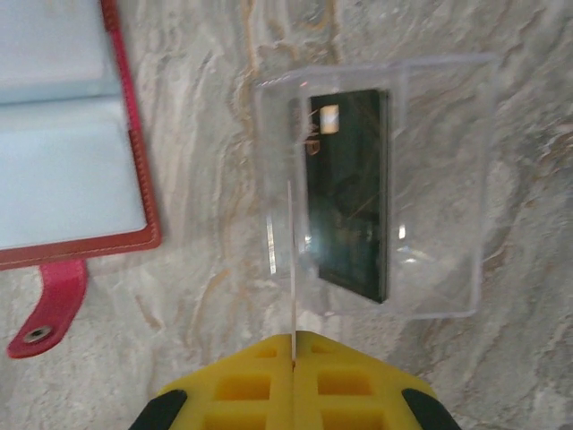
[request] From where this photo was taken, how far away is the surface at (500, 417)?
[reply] Roughly 25.2 cm from the viewpoint.
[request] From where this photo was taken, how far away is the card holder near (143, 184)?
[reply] Roughly 16.8 cm from the viewpoint.
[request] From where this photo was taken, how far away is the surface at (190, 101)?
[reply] Roughly 16.7 cm from the viewpoint.
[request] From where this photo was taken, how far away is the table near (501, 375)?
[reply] Roughly 24.2 cm from the viewpoint.
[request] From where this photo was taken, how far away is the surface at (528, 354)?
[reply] Roughly 24.1 cm from the viewpoint.
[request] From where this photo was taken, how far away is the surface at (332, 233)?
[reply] Roughly 15.7 cm from the viewpoint.
